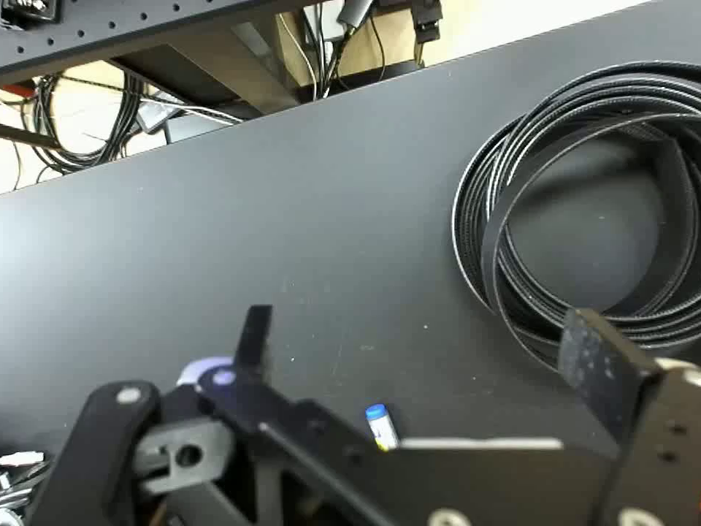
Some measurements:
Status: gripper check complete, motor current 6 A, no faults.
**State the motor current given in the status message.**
6 A

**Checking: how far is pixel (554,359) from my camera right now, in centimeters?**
Roughly 42.2 cm.

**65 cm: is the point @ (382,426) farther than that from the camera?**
No.

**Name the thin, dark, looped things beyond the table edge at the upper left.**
Black cables.

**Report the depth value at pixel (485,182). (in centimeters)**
Roughly 42.5 cm.

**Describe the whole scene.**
A dark, mostly bare work surface is seen from above, with a large coil of black strip on the right and a small white item with a blue end near the bottom. Black gripper parts reach in from the lower edge. Cables and metal framing are visible beyond the surface at the top left.

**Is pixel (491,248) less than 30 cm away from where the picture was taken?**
No.

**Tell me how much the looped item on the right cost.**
I can't tell from the photo.

